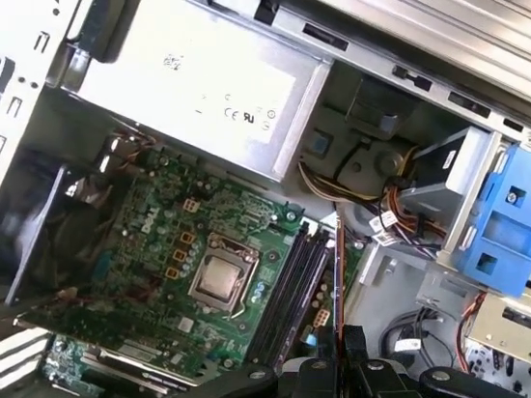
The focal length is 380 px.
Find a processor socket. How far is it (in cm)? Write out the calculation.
Location: (228, 265)
Edges: (210, 306), (236, 242)
Apparent size = sqrt((236 - 210)^2 + (306 - 242)^2) = 69 px
Real size: about 6.8 cm
Distance from the camera = focal length * real size / apparent size = 380 * 6.8 / 69 = 37.4 cm
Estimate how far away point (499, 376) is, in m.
0.344
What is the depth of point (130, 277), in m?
0.369
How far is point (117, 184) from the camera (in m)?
0.297
